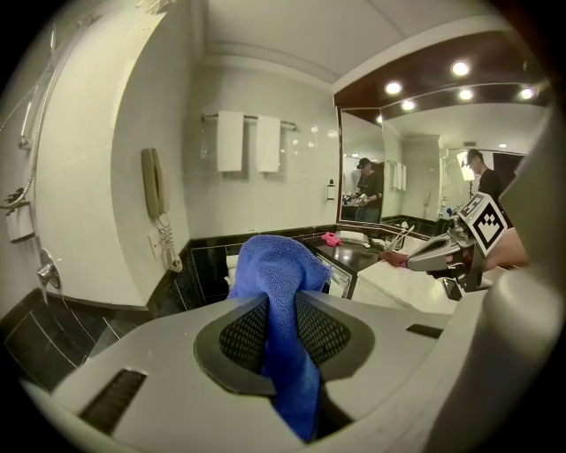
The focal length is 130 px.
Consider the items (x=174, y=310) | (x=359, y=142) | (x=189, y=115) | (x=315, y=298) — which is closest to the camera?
(x=315, y=298)

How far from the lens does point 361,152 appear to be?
0.969 meters

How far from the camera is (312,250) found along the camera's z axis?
0.955 meters

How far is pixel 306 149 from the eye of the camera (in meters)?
0.906

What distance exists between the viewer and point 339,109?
909 mm

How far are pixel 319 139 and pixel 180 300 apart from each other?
134.4 centimetres

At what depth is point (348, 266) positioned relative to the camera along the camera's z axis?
2.172ft

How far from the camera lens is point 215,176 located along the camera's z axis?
0.735m

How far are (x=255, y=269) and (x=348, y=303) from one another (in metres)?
0.072

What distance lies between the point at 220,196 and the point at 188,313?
0.810m

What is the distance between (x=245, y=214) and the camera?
858mm

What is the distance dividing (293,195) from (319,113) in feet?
2.377

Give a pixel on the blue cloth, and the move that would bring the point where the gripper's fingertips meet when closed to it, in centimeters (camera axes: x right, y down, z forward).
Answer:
(276, 264), offset (-1.1, -2.3, -0.8)

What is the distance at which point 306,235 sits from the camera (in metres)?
1.075

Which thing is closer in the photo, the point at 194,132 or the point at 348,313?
the point at 348,313

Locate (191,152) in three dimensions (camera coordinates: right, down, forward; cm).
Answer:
(-52.2, -43.3, 64.6)

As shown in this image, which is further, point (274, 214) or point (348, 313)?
point (274, 214)

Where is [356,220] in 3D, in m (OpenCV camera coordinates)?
(0.685, -0.047, 1.100)
